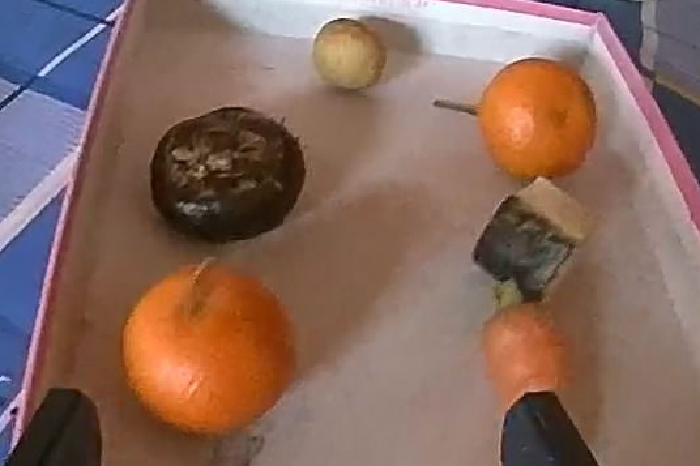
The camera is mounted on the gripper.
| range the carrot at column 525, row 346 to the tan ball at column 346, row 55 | 12.7 cm |
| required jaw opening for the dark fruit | 4.4 cm |
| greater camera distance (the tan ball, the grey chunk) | the tan ball |
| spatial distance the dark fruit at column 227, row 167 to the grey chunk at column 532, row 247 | 8.7 cm |
